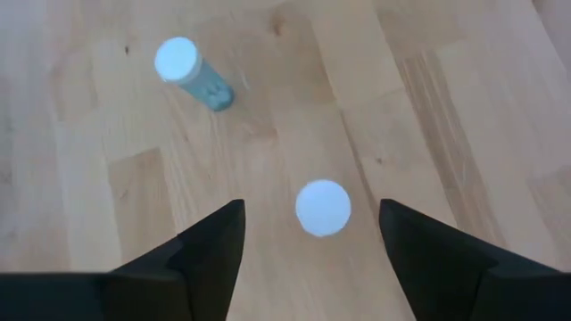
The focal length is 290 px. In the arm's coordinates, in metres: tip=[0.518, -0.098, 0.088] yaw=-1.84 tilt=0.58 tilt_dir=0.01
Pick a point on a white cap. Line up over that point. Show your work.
White cap: at (323, 207)
Where the gripper would land: (320, 215)
Gap right in the image ≈ 0.002 m
Gap up in the image ≈ 0.004 m
Image right, in the arm's axes = (cos(yaw), sin(yaw)) = (cos(-1.84), sin(-1.84)) = (-0.266, -0.964)
Image up, in the arm's axes = (-sin(yaw), cos(yaw)) = (0.964, -0.266)
Move = gap right · image right + gap up · image up = 0.002 · (-0.266, -0.964) + 0.004 · (0.964, -0.266) = (0.003, -0.003) m
New position = tip + move = (0.518, -0.098) + (0.003, -0.003) = (0.521, -0.101) m
Length of the move = √(0.003² + (-0.003)²) = 0.004 m
Lined up to begin with (within 0.02 m)? 0.004 < 0.02, so yes
